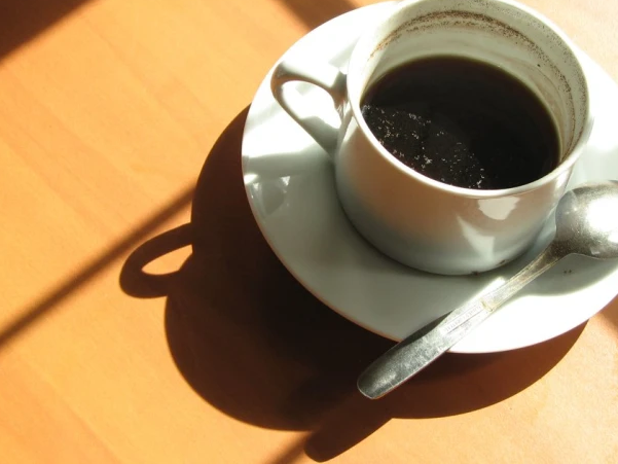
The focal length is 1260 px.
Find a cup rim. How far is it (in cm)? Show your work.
Position in the image: (456, 188)
Opposite edges: (357, 42), (581, 151)
Apparent size = √((581 − 357)² + (151 − 42)²) = 249 px
Physical size ≈ 7.7 cm
Distance = focal length × physical size / apparent size = 1260 × 7.7 / 249 = 39.0 cm
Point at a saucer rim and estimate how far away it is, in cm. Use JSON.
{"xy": [379, 331], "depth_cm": 41.1}
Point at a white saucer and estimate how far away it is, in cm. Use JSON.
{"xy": [402, 287], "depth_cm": 42.1}
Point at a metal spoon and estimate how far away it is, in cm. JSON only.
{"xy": [574, 235], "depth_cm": 41.9}
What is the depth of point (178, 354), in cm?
44.2
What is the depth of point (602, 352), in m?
0.449
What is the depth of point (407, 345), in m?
0.408
